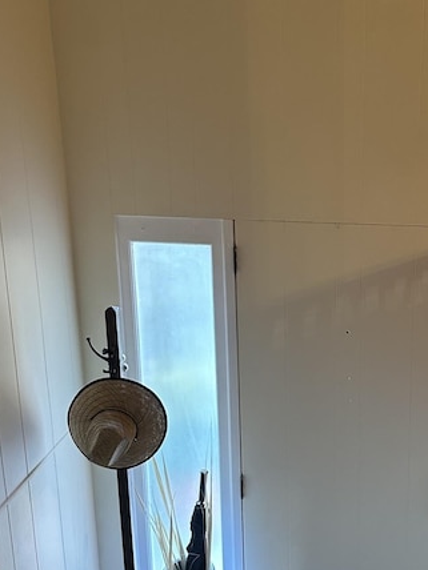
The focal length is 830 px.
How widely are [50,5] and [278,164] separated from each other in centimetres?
97

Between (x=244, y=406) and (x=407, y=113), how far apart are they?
1288 millimetres

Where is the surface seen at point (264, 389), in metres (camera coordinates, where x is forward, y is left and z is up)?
(3.19, -0.20, -0.40)

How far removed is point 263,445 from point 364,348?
1.92ft

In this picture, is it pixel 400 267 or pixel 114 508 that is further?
pixel 114 508

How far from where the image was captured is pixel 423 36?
8.57ft

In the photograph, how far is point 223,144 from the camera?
115 inches

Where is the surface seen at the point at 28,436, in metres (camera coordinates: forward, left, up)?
(2.94, 0.63, -0.51)

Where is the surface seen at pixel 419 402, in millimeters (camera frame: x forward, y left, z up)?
(3036, -762, -438)

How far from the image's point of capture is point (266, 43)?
9.06ft

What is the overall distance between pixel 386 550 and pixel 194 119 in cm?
183

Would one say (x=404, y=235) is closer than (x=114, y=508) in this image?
Yes

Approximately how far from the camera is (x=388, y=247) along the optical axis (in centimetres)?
288

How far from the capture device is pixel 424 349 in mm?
2968

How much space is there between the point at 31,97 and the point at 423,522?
2139mm

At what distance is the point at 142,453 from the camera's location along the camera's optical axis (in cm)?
282

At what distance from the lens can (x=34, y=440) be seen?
2.98 m

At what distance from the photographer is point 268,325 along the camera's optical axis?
310cm

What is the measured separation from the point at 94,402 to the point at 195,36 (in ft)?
4.23

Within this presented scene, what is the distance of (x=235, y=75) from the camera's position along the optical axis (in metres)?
2.82
